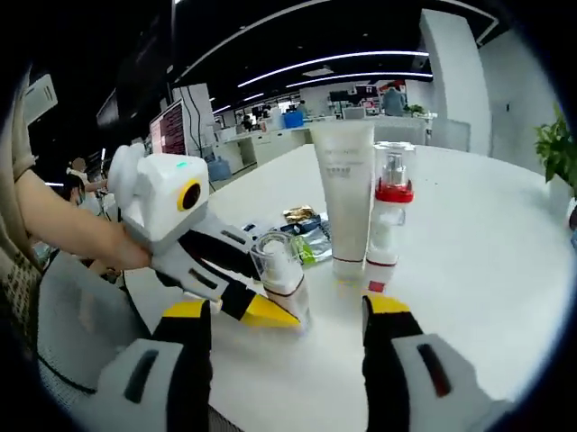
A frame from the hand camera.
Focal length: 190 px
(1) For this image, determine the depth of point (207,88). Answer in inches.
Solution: It's roughly 160.1 inches from the lens.
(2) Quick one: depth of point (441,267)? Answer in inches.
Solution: I'd estimate 7.5 inches.
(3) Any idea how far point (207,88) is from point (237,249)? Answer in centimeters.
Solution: 569.5 centimeters or so.
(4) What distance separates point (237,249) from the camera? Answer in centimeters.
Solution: It's about 17.4 centimeters away.
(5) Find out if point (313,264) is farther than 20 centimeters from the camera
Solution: Yep
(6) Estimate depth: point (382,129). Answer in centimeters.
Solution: Point (382,129) sits about 101.1 centimeters away.
